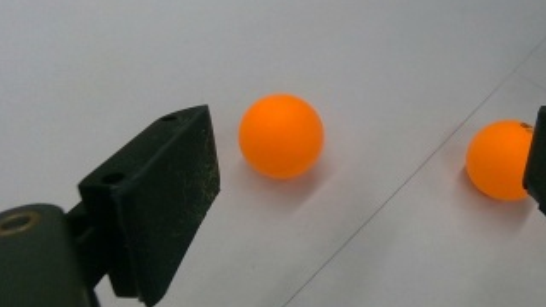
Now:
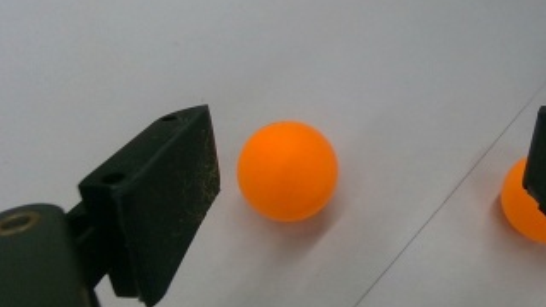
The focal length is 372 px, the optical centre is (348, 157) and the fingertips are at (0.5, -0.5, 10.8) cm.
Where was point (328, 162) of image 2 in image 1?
[316, 131]
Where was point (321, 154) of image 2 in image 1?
[310, 124]
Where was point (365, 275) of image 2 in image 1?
[348, 226]
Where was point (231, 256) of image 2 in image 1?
[232, 208]
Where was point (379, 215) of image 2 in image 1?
[361, 178]
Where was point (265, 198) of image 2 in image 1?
[262, 160]
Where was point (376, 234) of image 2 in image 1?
[357, 193]
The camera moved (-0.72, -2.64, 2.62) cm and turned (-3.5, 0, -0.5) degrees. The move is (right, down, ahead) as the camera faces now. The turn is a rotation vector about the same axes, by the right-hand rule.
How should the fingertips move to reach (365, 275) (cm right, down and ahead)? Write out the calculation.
Match in image 1: (348, 226)
Lens distortion: small
Corrected for the turn = (348, 226) rotated by (3.5, 0, 0.5) degrees = (348, 203)
Parallax in y = 203 - 275 = -72 px
Pixels from centre = 203 - 157 = 46 px
Depth = (focal length * move down - pixels from centre * move ahead) / parallax = (372 * (-2.64) - 46 * 2.62) / (-72) = (-982.08 - 120.52) / (-72) = -1102.6 / (-72) = 15.3 cm
Right of the camera = (x - centre x) * depth / focal length = (365 - 348) * 15.3 / 372 = 0.7 cm
Down from the camera = (y - centre y) * depth / focal length = (275 - 157) * 15.3 / 372 = 4.9 cm
From the fingertips = (right, down, depth) - fingertips = (0.7, 4.9, 15.3) - (0.5, -0.5, 10.8) = (0.2, 5.4, 4.5) cm
Between the fingers? no
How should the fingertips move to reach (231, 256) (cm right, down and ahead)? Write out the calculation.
Match in image 1: (232, 208)
Lens distortion: small
Corrected for the turn = (232, 208) rotated by (3.5, 0, 0.5) degrees = (232, 184)
Parallax in y = 184 - 256 = -72 px
Pixels from centre = 184 - 157 = 27 px
Depth = (focal length * move down - pixels from centre * move ahead) / parallax = (372 * (-2.64) - 27 * 2.62) / (-72) = (-982.08 - 70.74) / (-72) = -1052.82 / (-72) = 14.6 cm
Right of the camera = (x - centre x) * depth / focal length = (231 - 348) * 14.6 / 372 = -4.6 cm
Down from the camera = (y - centre y) * depth / focal length = (256 - 157) * 14.6 / 372 = 3.9 cm
From the fingertips = (right, down, depth) - fingertips = (-4.6, 3.9, 14.6) - (0.5, -0.5, 10.8) = (-5.1, 4.4, 3.8) cm
Between the fingers? no
